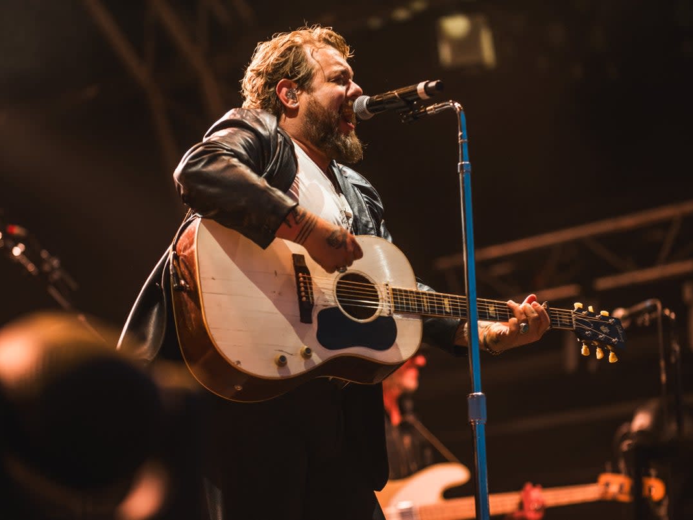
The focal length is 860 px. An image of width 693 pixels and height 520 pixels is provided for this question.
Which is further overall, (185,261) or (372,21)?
(372,21)

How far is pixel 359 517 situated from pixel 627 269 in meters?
6.61

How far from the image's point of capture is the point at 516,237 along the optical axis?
9328 mm

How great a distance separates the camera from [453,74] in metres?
7.93

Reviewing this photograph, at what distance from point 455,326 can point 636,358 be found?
648 cm

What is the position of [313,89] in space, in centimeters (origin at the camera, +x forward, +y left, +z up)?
(340, 13, 67)

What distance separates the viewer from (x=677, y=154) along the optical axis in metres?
8.29

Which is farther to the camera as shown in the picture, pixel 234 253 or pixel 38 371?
pixel 234 253

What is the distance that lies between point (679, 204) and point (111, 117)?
5.43 m

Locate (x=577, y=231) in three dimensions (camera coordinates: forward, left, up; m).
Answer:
(8.73, -2.34, 0.29)

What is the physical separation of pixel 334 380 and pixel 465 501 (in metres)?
3.70

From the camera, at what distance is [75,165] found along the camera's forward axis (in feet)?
25.8

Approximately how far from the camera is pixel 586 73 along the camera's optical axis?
7.79 metres

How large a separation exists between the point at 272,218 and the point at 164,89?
549cm

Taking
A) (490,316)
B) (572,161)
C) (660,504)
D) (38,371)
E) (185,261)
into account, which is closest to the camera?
(38,371)

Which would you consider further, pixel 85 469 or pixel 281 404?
pixel 281 404

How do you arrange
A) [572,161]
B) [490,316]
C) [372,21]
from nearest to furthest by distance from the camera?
[490,316]
[372,21]
[572,161]

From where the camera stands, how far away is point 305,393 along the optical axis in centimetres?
286

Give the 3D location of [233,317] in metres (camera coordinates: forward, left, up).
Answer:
(2.67, 0.35, -0.18)

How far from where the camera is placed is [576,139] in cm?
841

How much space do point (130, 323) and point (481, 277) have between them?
7035 millimetres

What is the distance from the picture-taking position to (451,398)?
1006 centimetres

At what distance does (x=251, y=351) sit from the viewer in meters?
2.68
